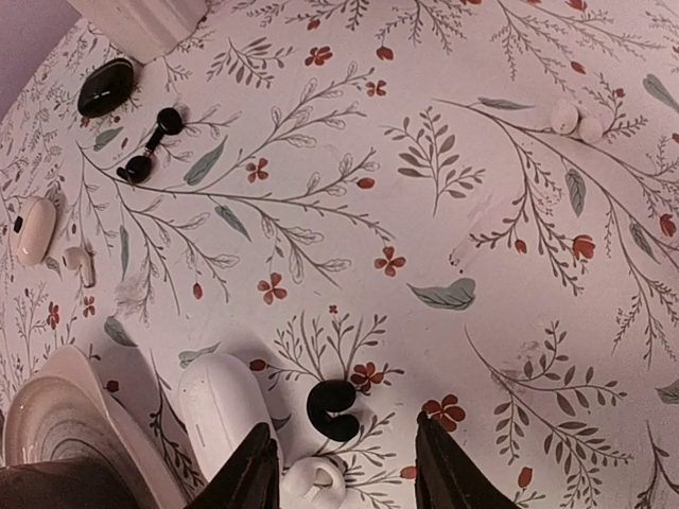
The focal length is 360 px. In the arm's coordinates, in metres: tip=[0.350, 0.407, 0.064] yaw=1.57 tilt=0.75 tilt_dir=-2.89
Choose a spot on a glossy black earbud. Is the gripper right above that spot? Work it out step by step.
Glossy black earbud: pixel (333, 397)
Going straight down, the gripper lands at: (373, 409)
Error right in the picture ≈ -0.014 m
Error up in the picture ≈ 0.007 m
Picture right, in the arm's axes = (cos(yaw), sin(yaw)) = (cos(1.57), sin(1.57)) = (0.001, 1.000)
Picture up, in the arm's axes = (-sin(yaw), cos(yaw)) = (-1.000, 0.001)
Move = error right × picture right + error up × picture up = -0.014 × (0.001, 1.000) + 0.007 × (-1.000, 0.001) = (-0.007, -0.014) m
Target = tip + move = (0.350, 0.407) + (-0.007, -0.014) = (0.343, 0.393) m
Length of the move = √((-0.007)² + (-0.014)²) = 0.016 m
Lined up (within 0.02 m)? 0.016 < 0.02, so yes
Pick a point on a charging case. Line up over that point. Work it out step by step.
Charging case: pixel (223, 405)
Going straight down, the gripper lands at: (373, 409)
Error right in the picture ≈ -0.057 m
Error up in the picture ≈ 0.003 m
Picture right, in the arm's axes = (cos(yaw), sin(yaw)) = (cos(1.57), sin(1.57)) = (0.001, 1.000)
Picture up, in the arm's axes = (-sin(yaw), cos(yaw)) = (-1.000, 0.001)
Move = error right × picture right + error up × picture up = -0.057 × (0.001, 1.000) + 0.003 × (-1.000, 0.001) = (-0.003, -0.057) m
Target = tip + move = (0.350, 0.407) + (-0.003, -0.057) = (0.347, 0.350) m
Length of the move = √((-0.003)² + (-0.057)²) = 0.057 m
Already lined up (within 0.02 m)? 0.057 ≥ 0.02, so no
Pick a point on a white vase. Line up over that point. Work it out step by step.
White vase: pixel (144, 29)
Going straight down, the gripper lands at: (373, 409)
Error right in the picture ≈ -0.144 m
Error up in the picture ≈ 0.238 m
Picture right, in the arm's axes = (cos(yaw), sin(yaw)) = (cos(1.57), sin(1.57)) = (0.001, 1.000)
Picture up, in the arm's axes = (-sin(yaw), cos(yaw)) = (-1.000, 0.001)
Move = error right × picture right + error up × picture up = -0.144 × (0.001, 1.000) + 0.238 × (-1.000, 0.001) = (-0.238, -0.144) m
Target = tip + move = (0.350, 0.407) + (-0.238, -0.144) = (0.112, 0.263) m
Length of the move = √((-0.238)² + (-0.144)²) = 0.278 m
Already lined up (within 0.02 m)? 0.278 ≥ 0.02, so no
